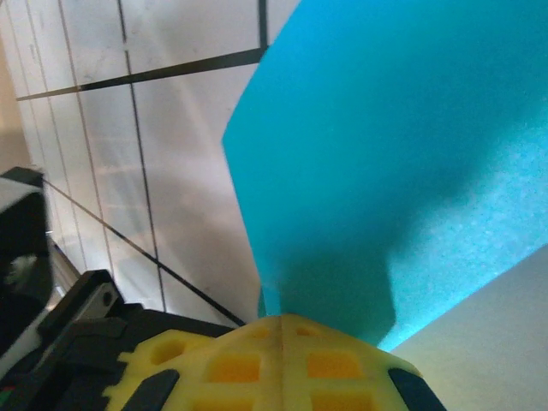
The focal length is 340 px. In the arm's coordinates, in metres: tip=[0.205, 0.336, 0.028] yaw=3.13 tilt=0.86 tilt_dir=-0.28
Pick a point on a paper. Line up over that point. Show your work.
Paper: at (386, 129)
Going straight down, the gripper lands at: (310, 317)
Offset right in the picture ≈ 0.022 m
Offset up in the picture ≈ 0.055 m
Picture right, in the arm's axes = (cos(yaw), sin(yaw)) = (cos(3.13), sin(3.13)) = (-1.000, 0.012)
Picture up, in the arm's axes = (-sin(yaw), cos(yaw)) = (-0.012, -1.000)
Move = offset right × picture right + offset up × picture up = 0.022 × (-1.000, 0.012) + 0.055 × (-0.012, -1.000) = (-0.023, -0.055) m
New position = tip + move = (0.205, 0.336) + (-0.023, -0.055) = (0.182, 0.281) m
Length of the move = √((-0.023)² + (-0.055)²) = 0.060 m
Lined up to begin with (within 0.02 m)? 0.060 ≥ 0.02, so no
